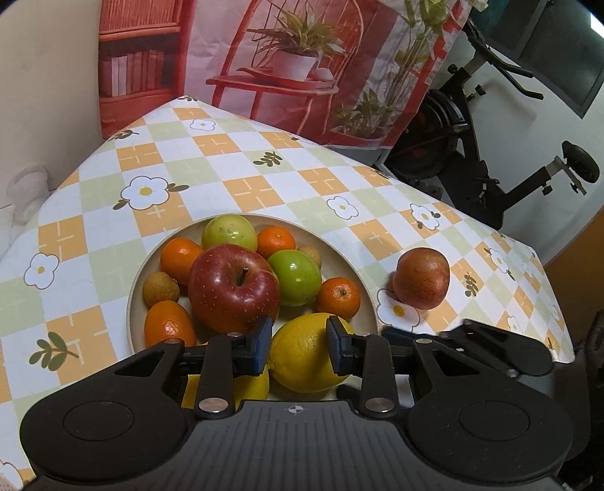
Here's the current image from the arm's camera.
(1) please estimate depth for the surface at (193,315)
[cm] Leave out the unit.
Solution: 19.4
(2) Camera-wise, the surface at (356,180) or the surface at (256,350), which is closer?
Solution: surface at (256,350)
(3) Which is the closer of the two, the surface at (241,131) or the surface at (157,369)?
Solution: surface at (157,369)
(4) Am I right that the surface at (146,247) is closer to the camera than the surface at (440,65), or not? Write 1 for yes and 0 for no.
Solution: 1
